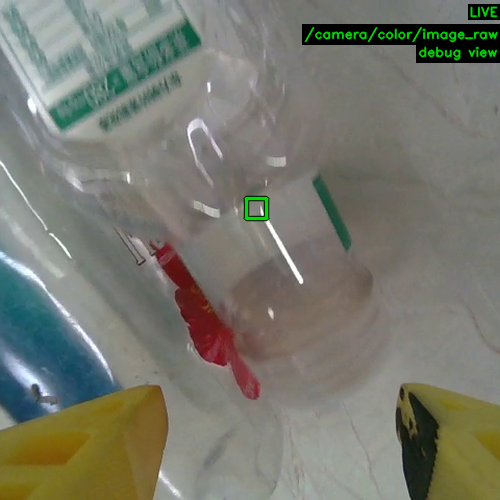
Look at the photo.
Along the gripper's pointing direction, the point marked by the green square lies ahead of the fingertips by 0.012 meters.
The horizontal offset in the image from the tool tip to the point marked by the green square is 0.005 meters left.
